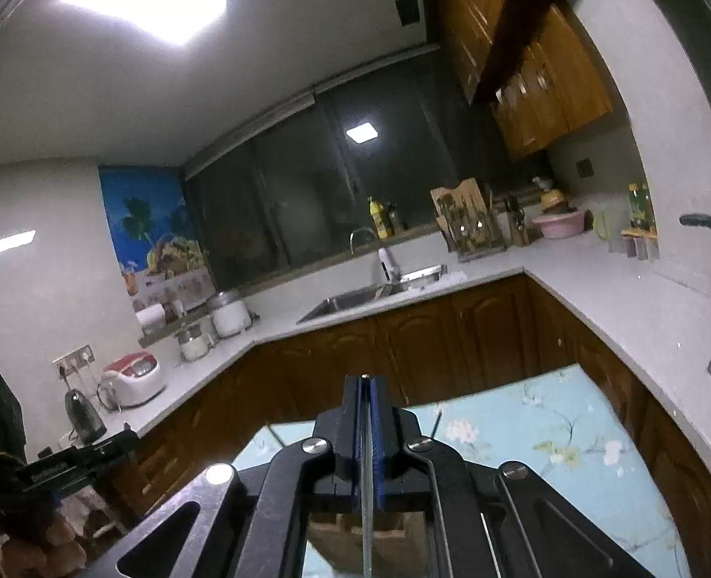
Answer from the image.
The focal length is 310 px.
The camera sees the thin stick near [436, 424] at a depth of 0.54 m.
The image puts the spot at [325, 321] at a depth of 1.50 m.
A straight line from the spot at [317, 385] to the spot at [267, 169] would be 1.59 m long.
